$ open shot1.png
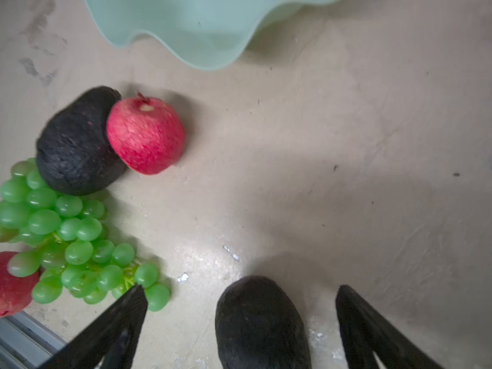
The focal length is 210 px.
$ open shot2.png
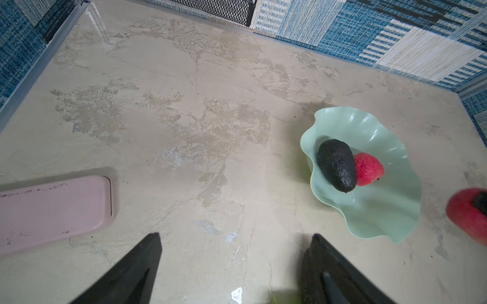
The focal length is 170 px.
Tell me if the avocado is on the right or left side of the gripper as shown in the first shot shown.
left
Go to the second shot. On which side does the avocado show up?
right
